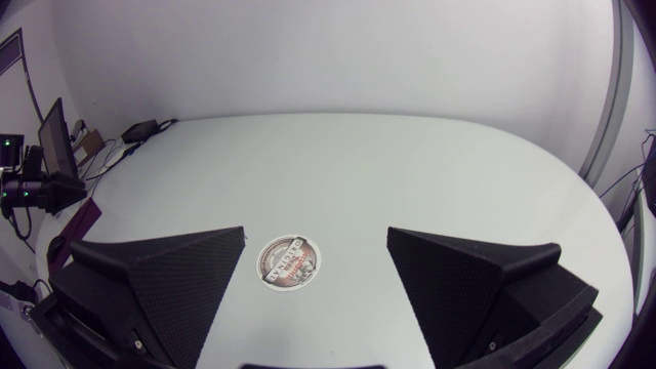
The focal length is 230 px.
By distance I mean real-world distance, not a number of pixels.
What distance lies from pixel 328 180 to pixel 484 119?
1.653 feet

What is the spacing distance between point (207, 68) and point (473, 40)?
2.723 feet

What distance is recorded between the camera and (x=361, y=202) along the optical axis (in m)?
0.402

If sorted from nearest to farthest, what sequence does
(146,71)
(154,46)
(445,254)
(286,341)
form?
1. (445,254)
2. (286,341)
3. (154,46)
4. (146,71)

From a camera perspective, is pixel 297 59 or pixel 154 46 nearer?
pixel 297 59

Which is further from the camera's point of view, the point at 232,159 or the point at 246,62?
the point at 246,62

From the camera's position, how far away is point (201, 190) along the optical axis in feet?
1.647

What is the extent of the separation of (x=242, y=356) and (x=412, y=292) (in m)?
0.268

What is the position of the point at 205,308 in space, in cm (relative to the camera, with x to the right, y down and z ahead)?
(-4.4, 5.2, 7.1)

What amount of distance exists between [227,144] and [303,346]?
0.580 meters

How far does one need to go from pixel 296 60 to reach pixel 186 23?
0.441 meters

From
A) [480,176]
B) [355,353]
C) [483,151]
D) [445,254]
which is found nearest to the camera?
[445,254]

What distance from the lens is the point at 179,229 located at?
1.355 ft

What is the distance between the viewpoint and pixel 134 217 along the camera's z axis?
1.507ft

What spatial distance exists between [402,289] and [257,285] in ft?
0.667

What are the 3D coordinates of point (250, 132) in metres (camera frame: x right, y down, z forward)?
(-0.208, -0.121, 0.680)

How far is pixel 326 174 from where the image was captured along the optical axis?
47.4 centimetres

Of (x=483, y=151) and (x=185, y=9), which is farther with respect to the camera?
(x=185, y=9)

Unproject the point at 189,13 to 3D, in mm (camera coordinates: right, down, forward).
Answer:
(-438, -534, 558)

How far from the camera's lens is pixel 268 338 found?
0.240 metres

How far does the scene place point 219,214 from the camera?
1.414 ft

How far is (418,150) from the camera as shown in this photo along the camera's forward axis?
1.608 ft

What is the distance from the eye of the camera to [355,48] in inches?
21.46
